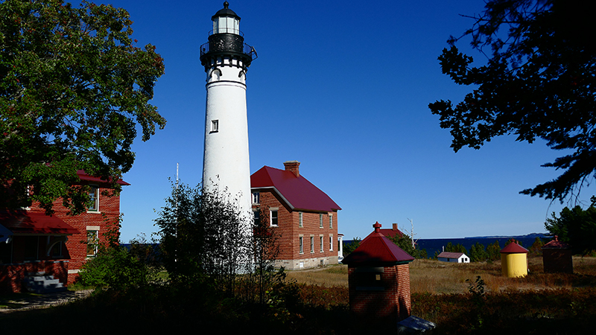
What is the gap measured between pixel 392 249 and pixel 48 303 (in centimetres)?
1404

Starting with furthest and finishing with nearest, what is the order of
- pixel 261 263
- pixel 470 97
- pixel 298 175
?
pixel 298 175, pixel 261 263, pixel 470 97

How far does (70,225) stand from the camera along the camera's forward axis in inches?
990

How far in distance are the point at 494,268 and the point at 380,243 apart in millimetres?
25256

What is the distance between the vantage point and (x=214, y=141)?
30453mm

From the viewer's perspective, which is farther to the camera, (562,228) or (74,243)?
(562,228)

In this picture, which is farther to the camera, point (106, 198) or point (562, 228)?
point (562, 228)

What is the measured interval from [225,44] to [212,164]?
8.67 meters

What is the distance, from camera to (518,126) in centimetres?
640

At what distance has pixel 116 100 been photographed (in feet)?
52.4

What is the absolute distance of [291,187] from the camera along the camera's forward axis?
136ft

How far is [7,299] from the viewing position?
1862cm

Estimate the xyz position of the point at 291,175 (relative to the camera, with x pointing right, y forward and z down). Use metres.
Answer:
(-0.66, 45.38, 0.82)

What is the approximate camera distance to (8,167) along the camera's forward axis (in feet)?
47.4

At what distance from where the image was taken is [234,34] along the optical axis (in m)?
31.7

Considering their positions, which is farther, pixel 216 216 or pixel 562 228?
pixel 562 228

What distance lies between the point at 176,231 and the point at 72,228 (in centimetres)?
1226

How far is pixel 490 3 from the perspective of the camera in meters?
5.94

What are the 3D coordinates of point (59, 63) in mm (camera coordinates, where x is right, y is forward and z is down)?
(-7733, 14039, -3376)

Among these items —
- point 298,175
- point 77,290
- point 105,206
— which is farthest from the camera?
point 298,175

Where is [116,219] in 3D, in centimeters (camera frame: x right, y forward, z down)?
(-814, 1939, 236)

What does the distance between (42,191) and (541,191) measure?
14.0m

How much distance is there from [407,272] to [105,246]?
59.4ft
